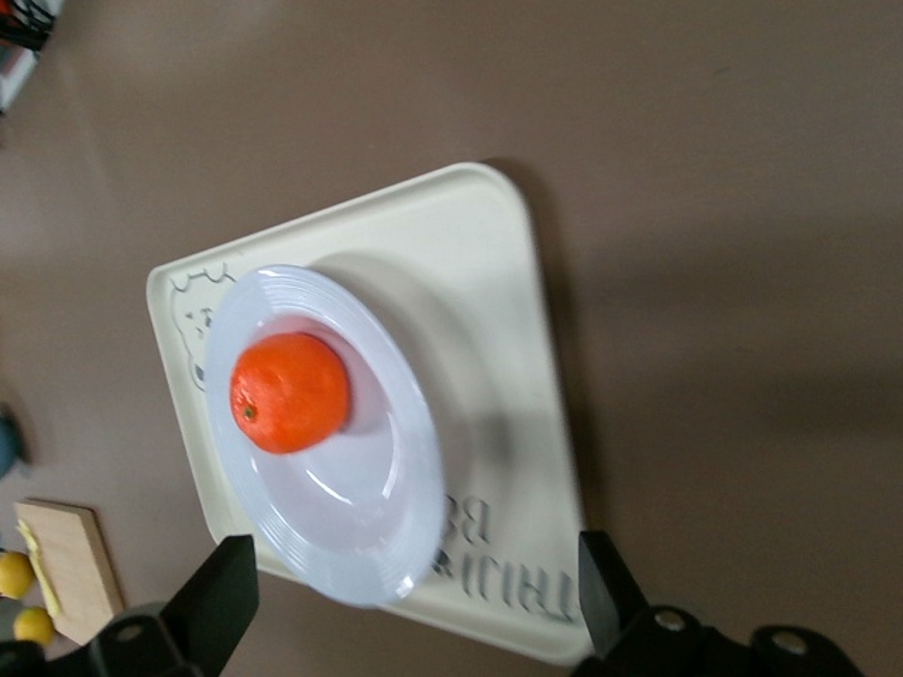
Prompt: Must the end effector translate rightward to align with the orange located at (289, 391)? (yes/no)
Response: No

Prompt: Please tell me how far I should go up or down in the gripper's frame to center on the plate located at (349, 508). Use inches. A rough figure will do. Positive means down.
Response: 3

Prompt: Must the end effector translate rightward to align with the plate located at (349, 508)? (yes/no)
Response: No

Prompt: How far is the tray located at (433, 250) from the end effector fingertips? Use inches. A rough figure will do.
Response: 6

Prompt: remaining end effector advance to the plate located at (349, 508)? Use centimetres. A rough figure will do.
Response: 21

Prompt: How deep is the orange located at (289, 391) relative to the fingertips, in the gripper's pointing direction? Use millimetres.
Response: 146

